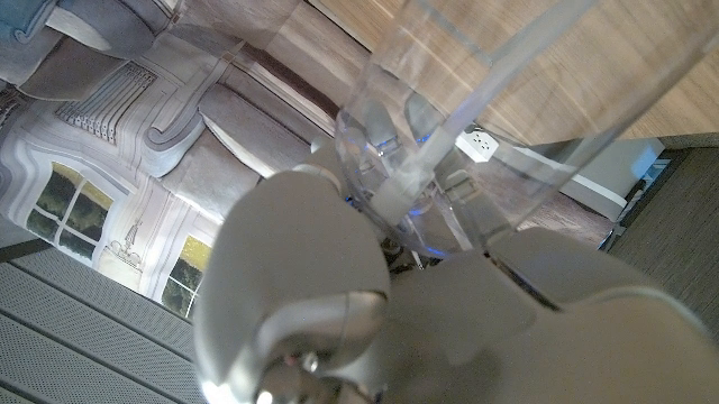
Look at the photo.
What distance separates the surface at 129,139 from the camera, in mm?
Depth: 560 millimetres.
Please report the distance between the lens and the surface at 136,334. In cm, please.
About 125.7 centimetres from the camera.
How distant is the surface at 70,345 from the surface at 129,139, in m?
1.102 metres or so.
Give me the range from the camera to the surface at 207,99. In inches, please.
It's about 22.4 inches away.
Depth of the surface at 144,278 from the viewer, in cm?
About 64.3 centimetres.
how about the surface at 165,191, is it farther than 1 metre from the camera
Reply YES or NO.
NO.
